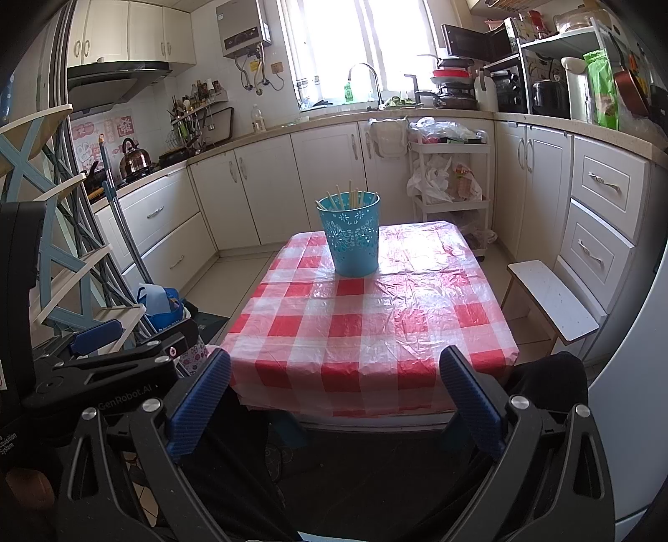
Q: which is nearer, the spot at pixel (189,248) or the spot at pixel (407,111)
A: the spot at pixel (407,111)
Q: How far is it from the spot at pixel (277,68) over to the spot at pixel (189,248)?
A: about 145.4 centimeters
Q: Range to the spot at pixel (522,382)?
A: about 27.0 centimeters
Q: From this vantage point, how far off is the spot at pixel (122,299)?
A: about 46.5 centimeters
